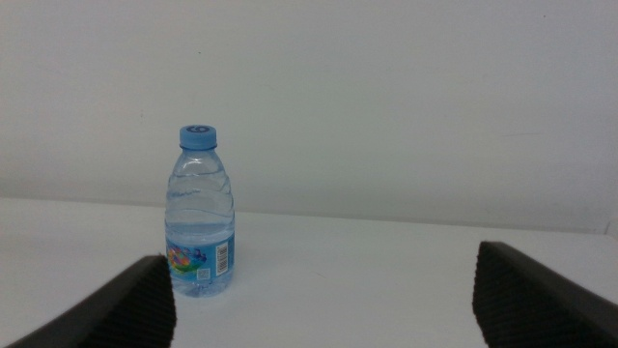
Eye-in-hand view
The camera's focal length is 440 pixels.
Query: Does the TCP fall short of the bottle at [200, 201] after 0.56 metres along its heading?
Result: nope
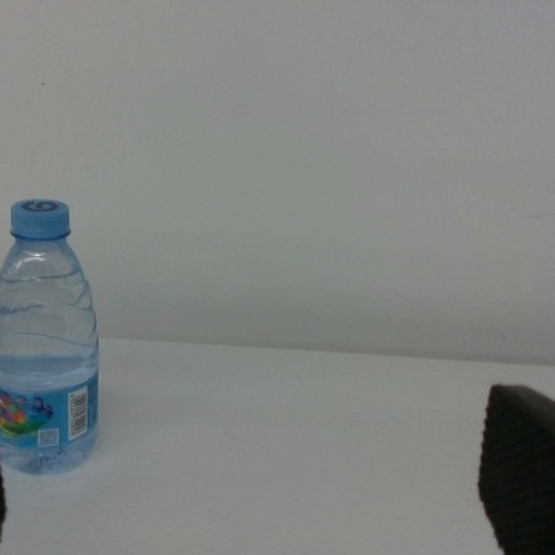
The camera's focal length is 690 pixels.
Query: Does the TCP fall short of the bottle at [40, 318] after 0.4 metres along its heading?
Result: nope
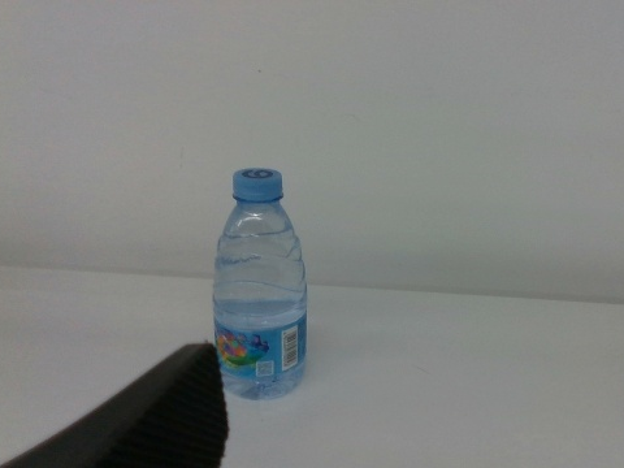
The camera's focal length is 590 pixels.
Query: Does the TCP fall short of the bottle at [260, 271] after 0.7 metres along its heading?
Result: nope
